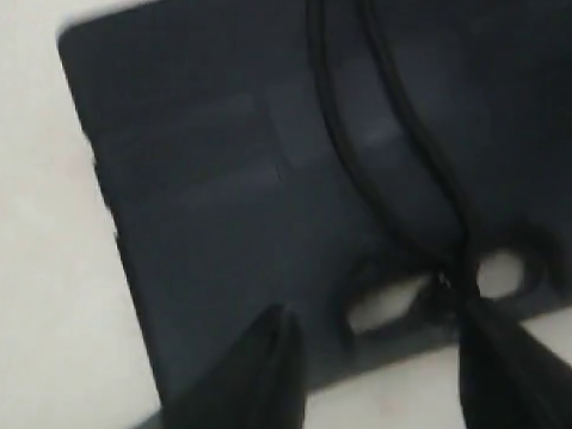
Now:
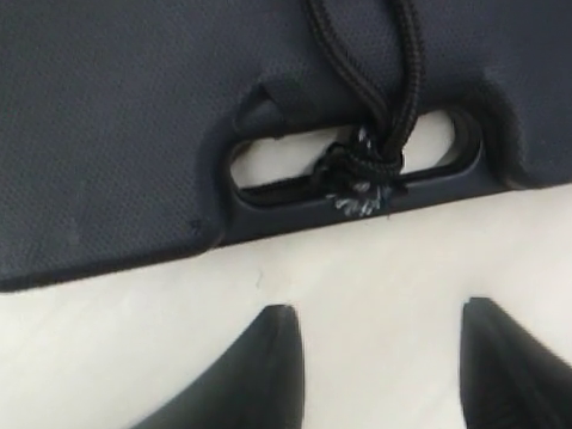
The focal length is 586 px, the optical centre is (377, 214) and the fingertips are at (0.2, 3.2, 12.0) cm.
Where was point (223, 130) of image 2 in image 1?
[338, 285]
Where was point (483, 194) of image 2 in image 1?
[553, 309]
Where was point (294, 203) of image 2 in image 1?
[398, 334]
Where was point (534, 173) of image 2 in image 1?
out of view
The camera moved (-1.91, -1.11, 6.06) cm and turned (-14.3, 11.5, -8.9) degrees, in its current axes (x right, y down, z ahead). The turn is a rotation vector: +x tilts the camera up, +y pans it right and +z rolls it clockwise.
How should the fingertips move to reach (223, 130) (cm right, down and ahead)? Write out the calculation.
In image 1: (338, 285)
Lens distortion: small
With the camera's turn undone = (338, 285) rotated by (14.3, -11.5, 8.9) degrees = (217, 121)
Parallax in y = 121 - 130 = -9 px, too small to triangulate
Depth by eye ≈ 19.8 cm
Right of the camera = (x - centre x) × depth / focal length = (223 - 377) × 19.8 / 586 = -5.2 cm
Down from the camera = (y - centre y) × depth / focal length = (130 - 214) × 19.8 / 586 = -2.8 cm
Offset = (right, down, depth) - fingertips = (-5.2, -2.8, 19.8) - (0.2, 3.2, 12.0) = (-5.4, -6.0, 7.8) cm
Between the fingers? no
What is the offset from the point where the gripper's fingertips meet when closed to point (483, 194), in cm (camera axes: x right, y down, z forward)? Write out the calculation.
In image 1: (553, 309)
Lens distortion: small
With the camera's turn undone = (553, 309) rotated by (14.3, -11.5, 8.9) degrees = (424, 177)
Parallax in x = 424 - 483 = -59 px
Pixels from centre = 424 - 377 = 47 px
Depth = (focal length × move right - pixels from centre × move ahead) / parallax = (586 × (-1.91) - 47 × 6.06) / (-59) = (-1119.26 - 284.82) / (-59) = -1404.08 / (-59) = 23.8 cm
Right of the camera = (x - centre x) × depth / focal length = (483 - 377) × 23.8 / 586 = 4.3 cm
Down from the camera = (y - centre y) × depth / focal length = (194 - 214) × 23.8 / 586 = -0.8 cm
Offset = (right, down, depth) - fingertips = (4.3, -0.8, 23.8) - (0.2, 3.2, 12.0) = (4.1, -4.0, 11.8) cm
Between the fingers? no
